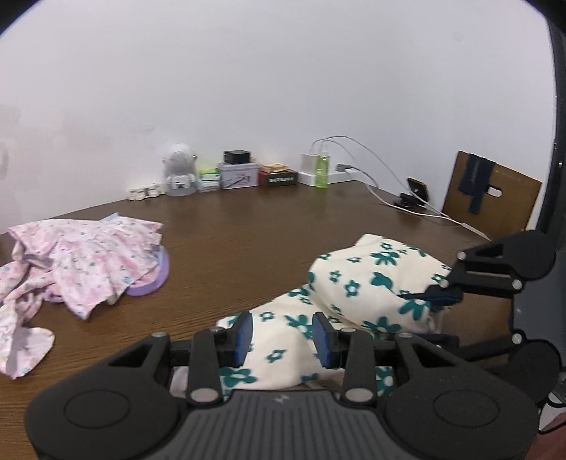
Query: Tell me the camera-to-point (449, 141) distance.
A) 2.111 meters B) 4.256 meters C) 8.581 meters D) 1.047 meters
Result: D) 1.047 meters
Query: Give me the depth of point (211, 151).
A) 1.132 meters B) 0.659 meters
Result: B) 0.659 meters
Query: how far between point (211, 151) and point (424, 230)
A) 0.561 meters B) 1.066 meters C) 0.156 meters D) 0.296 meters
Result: A) 0.561 meters
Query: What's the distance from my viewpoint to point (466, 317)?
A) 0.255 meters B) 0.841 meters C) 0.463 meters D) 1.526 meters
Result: A) 0.255 meters
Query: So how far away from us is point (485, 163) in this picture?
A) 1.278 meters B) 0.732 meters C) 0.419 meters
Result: B) 0.732 meters
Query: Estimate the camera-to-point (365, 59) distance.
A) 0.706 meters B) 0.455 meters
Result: A) 0.706 meters
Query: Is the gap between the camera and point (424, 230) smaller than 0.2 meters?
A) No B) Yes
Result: A) No
